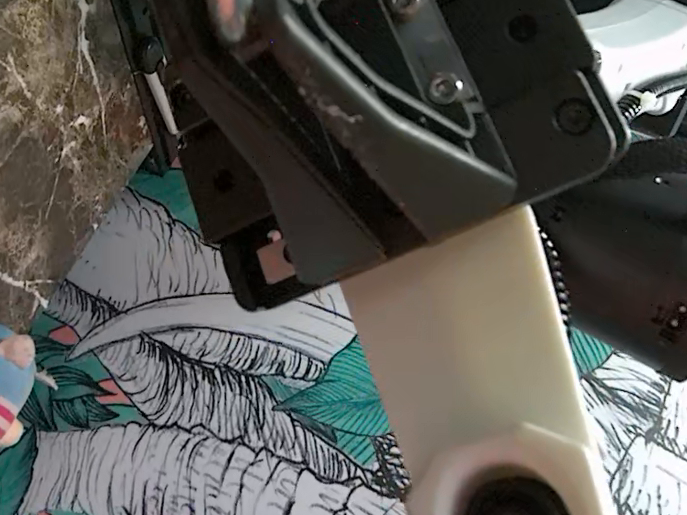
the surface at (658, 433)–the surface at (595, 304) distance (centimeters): 49.3
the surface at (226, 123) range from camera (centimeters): 10.5
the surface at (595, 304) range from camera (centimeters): 22.9
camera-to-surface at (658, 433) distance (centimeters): 66.8
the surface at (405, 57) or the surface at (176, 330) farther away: surface at (176, 330)
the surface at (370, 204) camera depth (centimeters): 15.1
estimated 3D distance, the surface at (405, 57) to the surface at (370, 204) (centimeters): 3.1
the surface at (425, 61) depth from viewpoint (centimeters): 14.7
